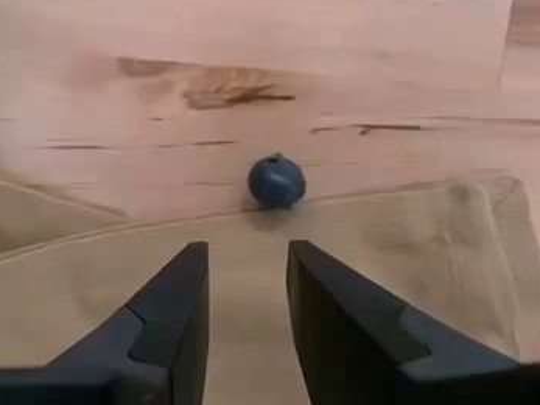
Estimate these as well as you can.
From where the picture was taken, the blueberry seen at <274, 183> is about 13.8 cm away.
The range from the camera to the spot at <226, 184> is 14.8 cm.
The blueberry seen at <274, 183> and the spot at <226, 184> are 1.7 cm apart.
